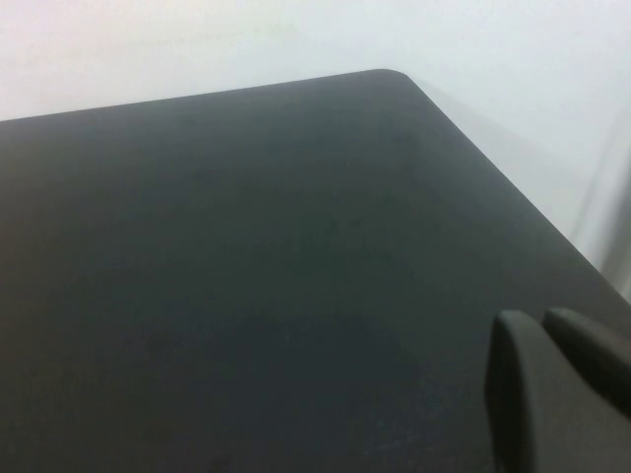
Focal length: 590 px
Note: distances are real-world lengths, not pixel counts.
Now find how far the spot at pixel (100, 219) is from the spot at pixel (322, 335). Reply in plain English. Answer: Close to 20.8 centimetres.
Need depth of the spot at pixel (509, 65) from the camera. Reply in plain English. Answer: It's roughly 69.1 centimetres from the lens.
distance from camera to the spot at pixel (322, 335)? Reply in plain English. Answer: About 37.5 centimetres.
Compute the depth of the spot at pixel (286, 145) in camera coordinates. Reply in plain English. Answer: Its depth is about 55.3 centimetres.
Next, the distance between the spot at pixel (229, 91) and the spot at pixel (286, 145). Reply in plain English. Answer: 12.8 centimetres or so.
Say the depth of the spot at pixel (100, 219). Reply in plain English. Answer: It's 46.6 centimetres away.
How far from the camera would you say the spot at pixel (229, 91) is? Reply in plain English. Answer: Maybe 63.8 centimetres.
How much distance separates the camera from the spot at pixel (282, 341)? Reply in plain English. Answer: 37.1 centimetres.
